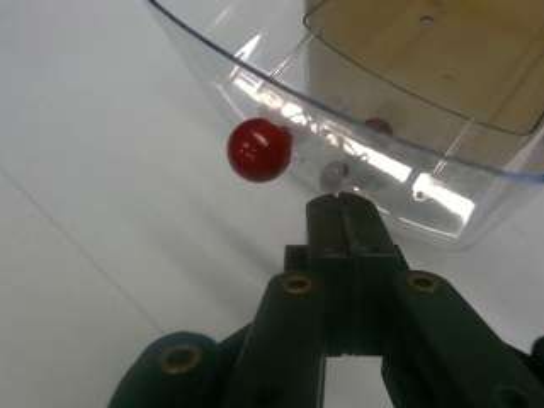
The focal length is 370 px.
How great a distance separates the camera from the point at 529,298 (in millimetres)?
186

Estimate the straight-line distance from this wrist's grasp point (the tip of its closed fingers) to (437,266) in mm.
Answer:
119

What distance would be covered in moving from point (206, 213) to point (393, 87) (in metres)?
0.150

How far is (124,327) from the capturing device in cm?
20.7

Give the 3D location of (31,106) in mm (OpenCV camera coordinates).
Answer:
(-181, -74, 295)

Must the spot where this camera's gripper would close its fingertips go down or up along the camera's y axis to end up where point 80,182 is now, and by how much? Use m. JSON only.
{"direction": "up", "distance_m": 0.021}

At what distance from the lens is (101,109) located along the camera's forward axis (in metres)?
0.285

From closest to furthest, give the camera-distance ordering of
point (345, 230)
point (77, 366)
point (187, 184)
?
1. point (345, 230)
2. point (77, 366)
3. point (187, 184)

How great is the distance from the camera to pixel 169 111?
0.907 feet

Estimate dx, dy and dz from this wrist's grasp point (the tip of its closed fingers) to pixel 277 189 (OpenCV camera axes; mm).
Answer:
(-14, -16, 124)

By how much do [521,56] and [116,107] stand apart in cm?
29.2

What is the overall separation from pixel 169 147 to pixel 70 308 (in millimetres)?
116

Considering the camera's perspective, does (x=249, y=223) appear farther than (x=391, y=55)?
No

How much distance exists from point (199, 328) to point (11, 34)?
314 mm

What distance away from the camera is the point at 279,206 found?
229 millimetres

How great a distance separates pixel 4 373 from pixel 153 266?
89mm

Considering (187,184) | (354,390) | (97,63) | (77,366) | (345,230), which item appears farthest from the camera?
(97,63)

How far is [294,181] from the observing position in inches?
9.32

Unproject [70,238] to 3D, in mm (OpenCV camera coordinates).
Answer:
(-123, 21, 237)

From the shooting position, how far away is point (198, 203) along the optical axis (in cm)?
23.8

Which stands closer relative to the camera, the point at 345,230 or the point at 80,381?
the point at 345,230

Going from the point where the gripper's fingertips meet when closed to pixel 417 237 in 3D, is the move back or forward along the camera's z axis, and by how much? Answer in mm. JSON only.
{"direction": "forward", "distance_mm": 96}

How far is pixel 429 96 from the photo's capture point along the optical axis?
0.237 meters

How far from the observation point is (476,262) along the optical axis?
0.651ft

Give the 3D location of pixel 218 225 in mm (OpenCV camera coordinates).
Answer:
(-32, 13, 229)

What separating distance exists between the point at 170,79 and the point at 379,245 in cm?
25.5

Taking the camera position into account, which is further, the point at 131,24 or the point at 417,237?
the point at 131,24
